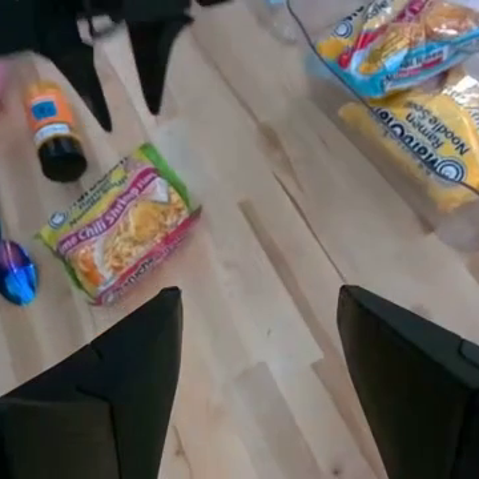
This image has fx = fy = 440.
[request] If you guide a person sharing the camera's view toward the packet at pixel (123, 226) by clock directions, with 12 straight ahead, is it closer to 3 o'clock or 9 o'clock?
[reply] 9 o'clock
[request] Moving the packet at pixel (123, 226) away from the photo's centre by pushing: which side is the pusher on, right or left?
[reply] right
